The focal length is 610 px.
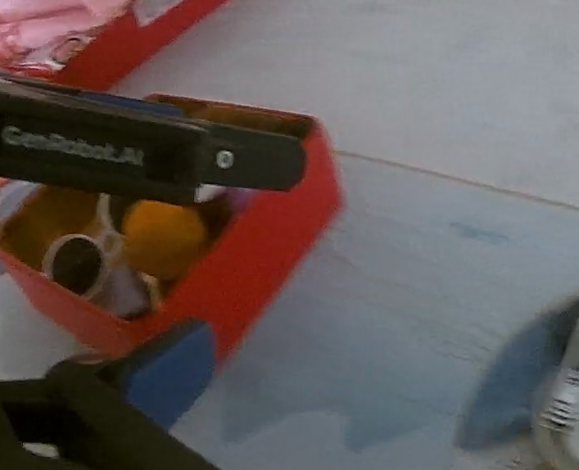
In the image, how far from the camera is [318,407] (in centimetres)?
31.0

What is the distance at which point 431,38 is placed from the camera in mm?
551

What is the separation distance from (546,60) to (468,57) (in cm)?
7.1

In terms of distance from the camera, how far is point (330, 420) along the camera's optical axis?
0.991 ft

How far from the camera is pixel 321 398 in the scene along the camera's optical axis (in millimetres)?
313

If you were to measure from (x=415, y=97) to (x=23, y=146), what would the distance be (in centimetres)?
40.3

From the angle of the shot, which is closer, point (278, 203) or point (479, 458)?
point (479, 458)

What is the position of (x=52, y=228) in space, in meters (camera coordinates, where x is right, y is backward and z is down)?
(-0.183, -0.442, -0.002)

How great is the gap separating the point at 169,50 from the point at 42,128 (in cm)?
59.5

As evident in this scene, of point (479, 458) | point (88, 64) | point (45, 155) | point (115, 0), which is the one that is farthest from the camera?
point (88, 64)

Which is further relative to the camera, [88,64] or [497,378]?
[88,64]

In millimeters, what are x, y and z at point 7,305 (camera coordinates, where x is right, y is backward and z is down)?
(-223, -440, 58)

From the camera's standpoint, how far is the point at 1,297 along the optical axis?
45.0 centimetres

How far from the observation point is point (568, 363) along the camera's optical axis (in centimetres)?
25.0

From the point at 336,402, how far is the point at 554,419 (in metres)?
0.114

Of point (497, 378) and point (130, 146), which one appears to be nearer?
point (130, 146)

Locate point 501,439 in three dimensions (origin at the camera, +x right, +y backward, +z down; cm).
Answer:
(9.7, -26.6, 9.9)

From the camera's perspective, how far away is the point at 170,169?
5.96 inches

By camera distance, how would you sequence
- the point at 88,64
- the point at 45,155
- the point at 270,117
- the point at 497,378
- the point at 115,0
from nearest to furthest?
the point at 45,155, the point at 497,378, the point at 270,117, the point at 115,0, the point at 88,64

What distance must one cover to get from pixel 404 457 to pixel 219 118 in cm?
27.8

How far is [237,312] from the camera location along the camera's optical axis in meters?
0.347

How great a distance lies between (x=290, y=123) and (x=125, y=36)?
0.351m

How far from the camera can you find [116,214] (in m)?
0.427
